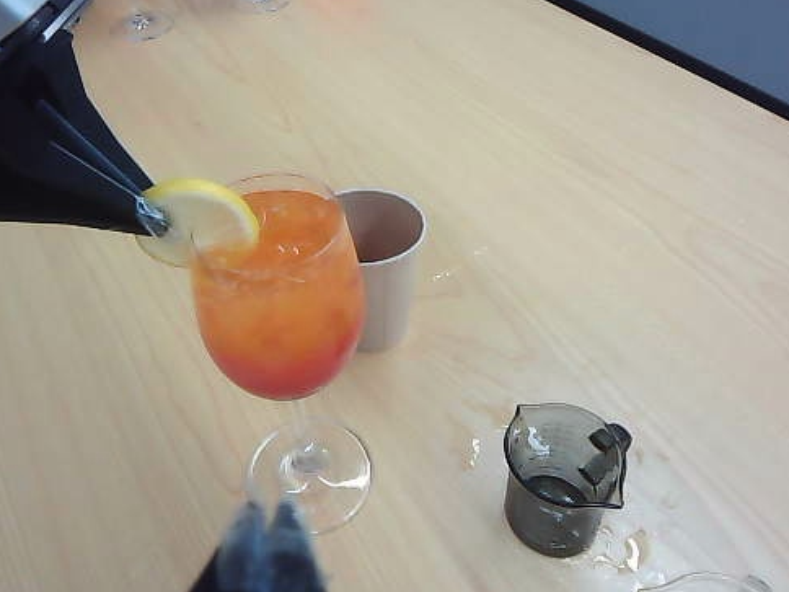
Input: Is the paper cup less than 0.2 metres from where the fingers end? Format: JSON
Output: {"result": false}
